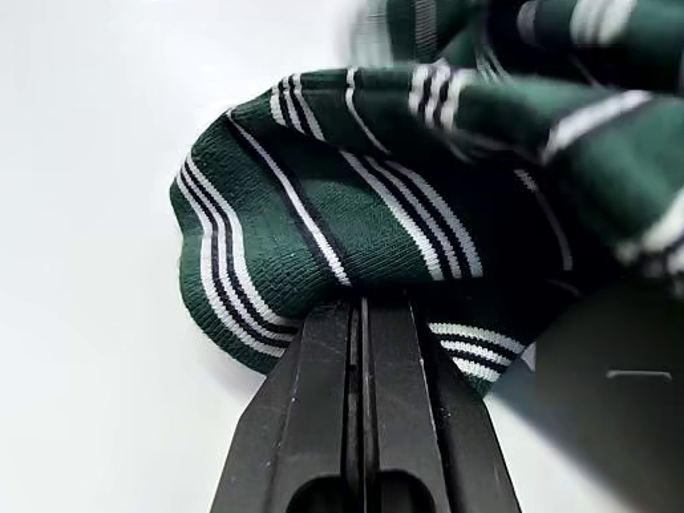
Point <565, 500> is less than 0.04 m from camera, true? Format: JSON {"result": false}
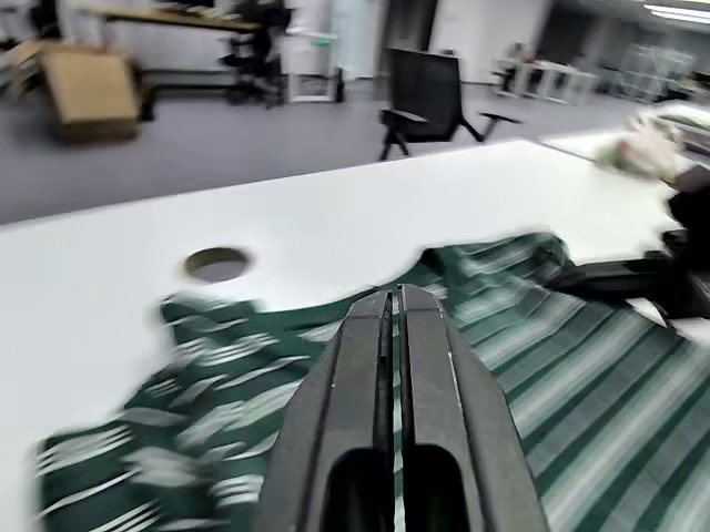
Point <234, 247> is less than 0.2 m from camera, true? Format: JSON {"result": false}
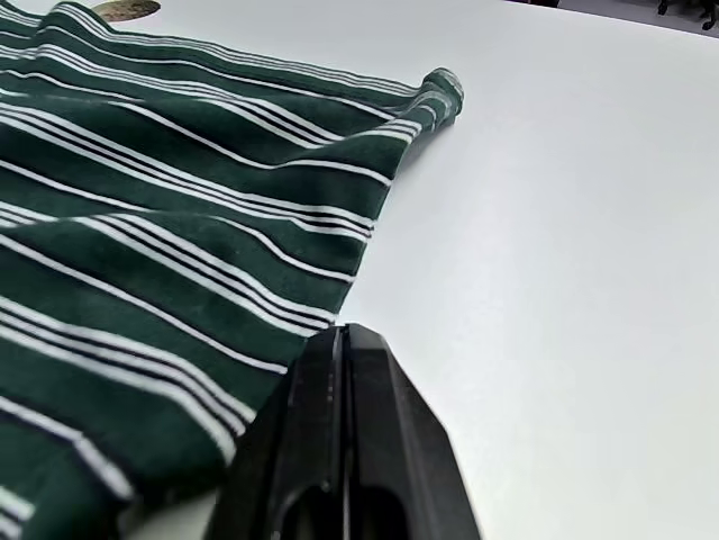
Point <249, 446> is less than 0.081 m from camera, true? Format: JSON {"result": true}
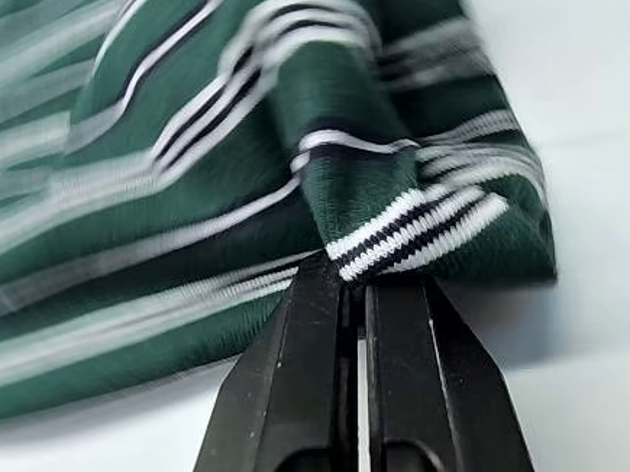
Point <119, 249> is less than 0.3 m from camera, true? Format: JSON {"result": true}
